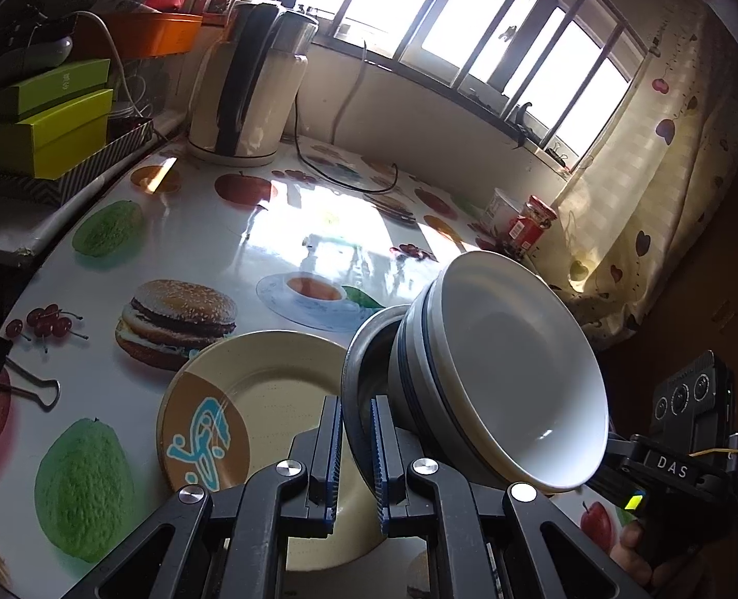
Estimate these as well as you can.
I'm trying to figure out how much farther back the spot at pixel column 258, row 212 is than the spot at pixel column 144, row 498. Any idea?
0.219 meters
Relative to the camera, is the spot at pixel column 460, row 167 nearer than the spot at pixel column 237, row 73?
no
How far into the scene is the spot at pixel column 537, row 97, counting from the camera?
0.614 meters
So how far is the spot at pixel column 144, row 498 from the spot at pixel column 537, row 97?
0.987 meters
Quick one: depth of the spot at pixel column 503, row 217?
0.590 meters
